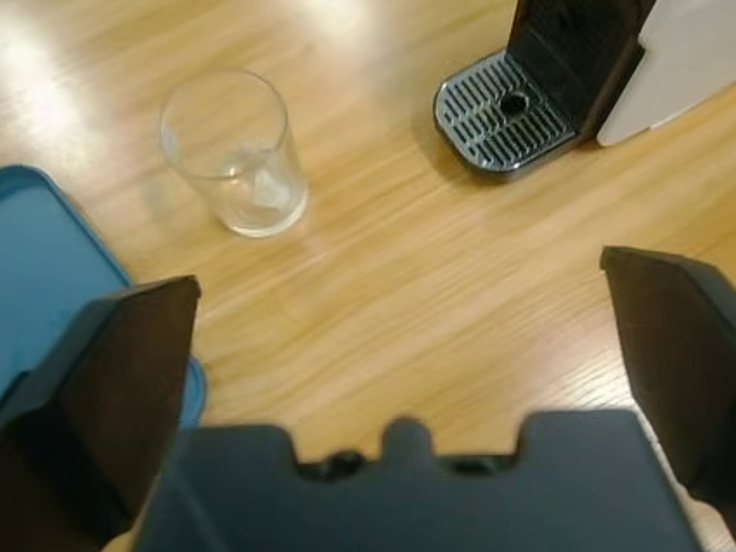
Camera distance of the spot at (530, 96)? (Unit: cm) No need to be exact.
35 cm
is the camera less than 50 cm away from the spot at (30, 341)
Yes
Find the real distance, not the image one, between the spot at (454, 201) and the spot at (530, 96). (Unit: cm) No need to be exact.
8 cm
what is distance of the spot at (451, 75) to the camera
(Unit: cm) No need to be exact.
36 cm
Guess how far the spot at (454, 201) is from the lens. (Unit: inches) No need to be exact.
14 in
